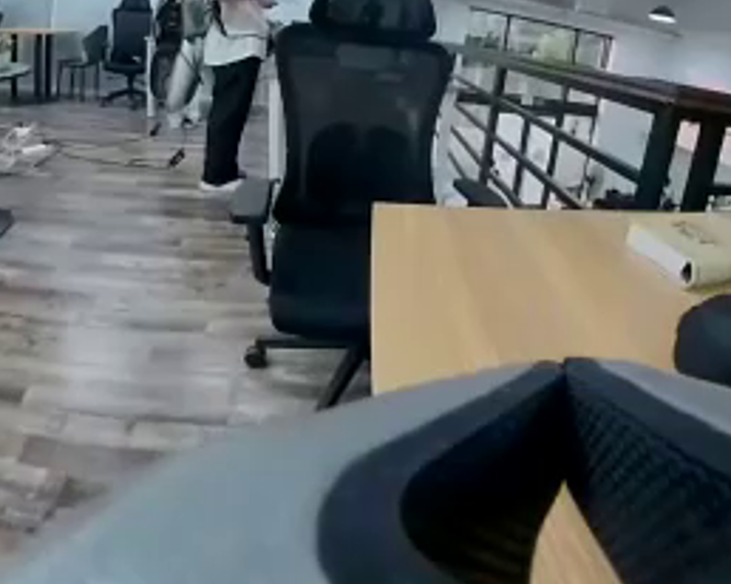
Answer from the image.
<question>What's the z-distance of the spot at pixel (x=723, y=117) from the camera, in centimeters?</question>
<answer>Approximately 65.2 centimeters.</answer>
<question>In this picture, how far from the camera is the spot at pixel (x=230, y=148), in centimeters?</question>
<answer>Approximately 275.9 centimeters.</answer>
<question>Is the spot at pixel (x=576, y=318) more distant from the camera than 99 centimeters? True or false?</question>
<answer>False.</answer>
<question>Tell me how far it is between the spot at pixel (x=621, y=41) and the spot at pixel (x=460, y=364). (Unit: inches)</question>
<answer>Approximately 309.0 inches.</answer>
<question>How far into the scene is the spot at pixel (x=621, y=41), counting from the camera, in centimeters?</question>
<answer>Approximately 552.1 centimeters.</answer>
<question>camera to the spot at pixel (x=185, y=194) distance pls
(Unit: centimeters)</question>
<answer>Approximately 272.8 centimeters.</answer>
